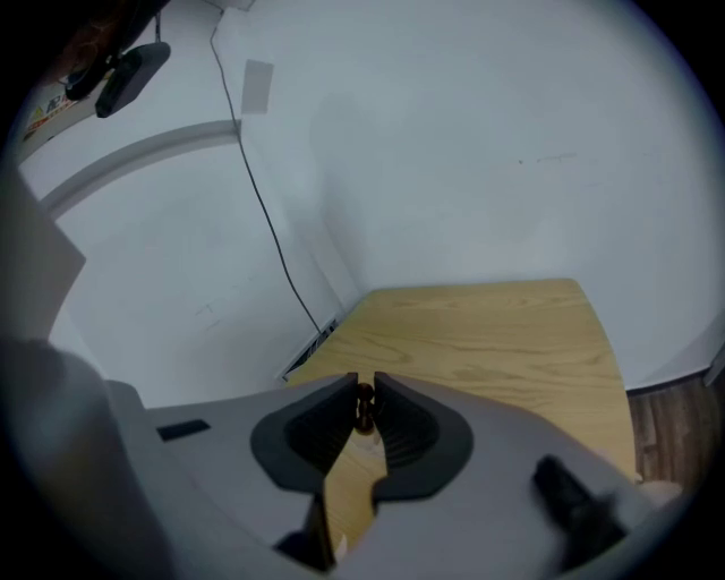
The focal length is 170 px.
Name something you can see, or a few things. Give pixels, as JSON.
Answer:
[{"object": "black cable", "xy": [274, 235]}]

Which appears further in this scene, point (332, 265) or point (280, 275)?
point (332, 265)

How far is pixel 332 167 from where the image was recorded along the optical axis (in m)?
0.440

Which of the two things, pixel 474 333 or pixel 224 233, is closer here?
pixel 474 333

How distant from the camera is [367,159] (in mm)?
381

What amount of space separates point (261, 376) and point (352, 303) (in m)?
0.412

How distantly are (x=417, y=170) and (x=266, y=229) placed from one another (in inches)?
17.82

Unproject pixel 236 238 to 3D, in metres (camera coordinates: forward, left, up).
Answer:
(0.408, 0.358, 0.141)

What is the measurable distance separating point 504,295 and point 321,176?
60.3cm

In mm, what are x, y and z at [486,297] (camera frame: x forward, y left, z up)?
(349, -284, -20)

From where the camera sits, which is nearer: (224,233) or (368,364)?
(368,364)

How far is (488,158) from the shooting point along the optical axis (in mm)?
249

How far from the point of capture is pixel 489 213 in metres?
0.310

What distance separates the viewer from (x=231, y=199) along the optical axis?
1.287 ft

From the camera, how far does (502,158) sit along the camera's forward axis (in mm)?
234

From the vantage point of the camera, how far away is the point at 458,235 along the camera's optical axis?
37.6 centimetres

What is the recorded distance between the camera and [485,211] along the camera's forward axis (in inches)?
12.32

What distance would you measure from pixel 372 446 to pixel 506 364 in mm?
232
